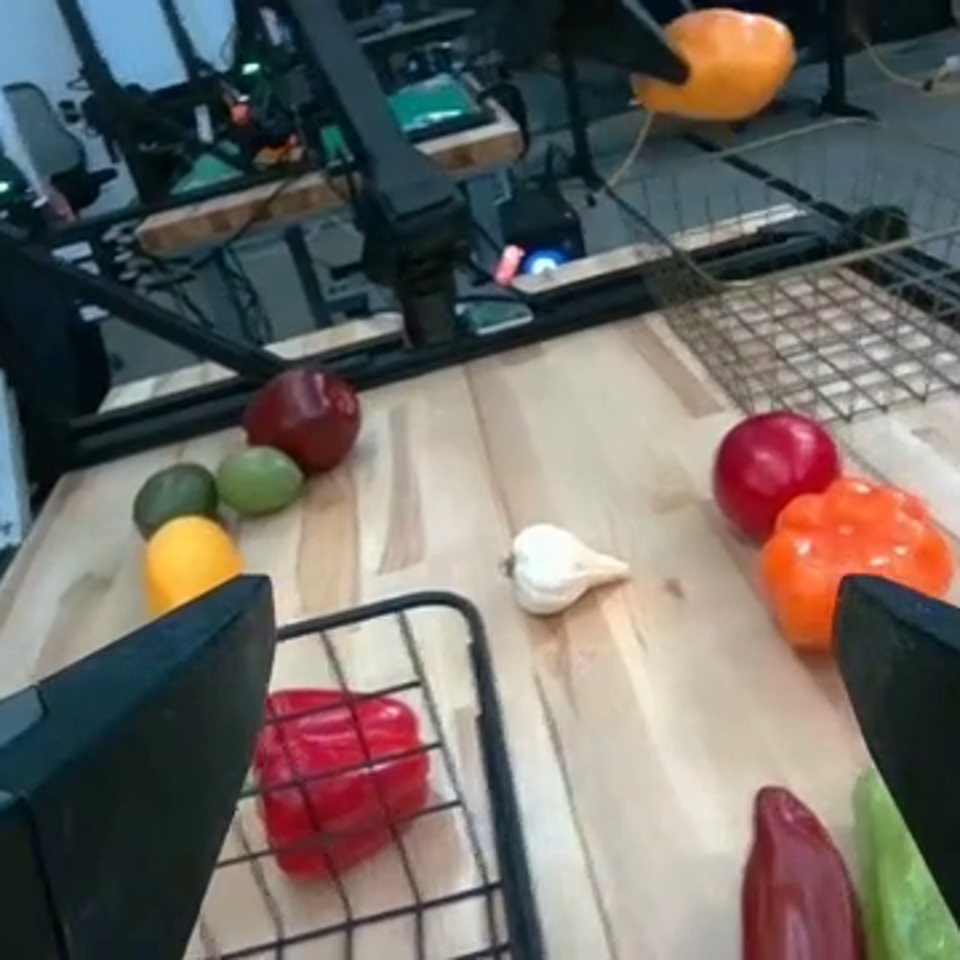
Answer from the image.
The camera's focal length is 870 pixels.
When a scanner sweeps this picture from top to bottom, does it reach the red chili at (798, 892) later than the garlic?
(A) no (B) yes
(B)
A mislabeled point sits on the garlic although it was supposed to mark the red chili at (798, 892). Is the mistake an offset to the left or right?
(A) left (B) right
(A)
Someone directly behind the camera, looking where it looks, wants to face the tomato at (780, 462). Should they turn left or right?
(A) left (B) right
(B)
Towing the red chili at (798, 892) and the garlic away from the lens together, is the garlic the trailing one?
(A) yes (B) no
(B)
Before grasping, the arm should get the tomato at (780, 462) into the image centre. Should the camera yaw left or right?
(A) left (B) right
(B)
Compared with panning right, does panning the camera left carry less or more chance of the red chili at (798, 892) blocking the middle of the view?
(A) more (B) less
(B)
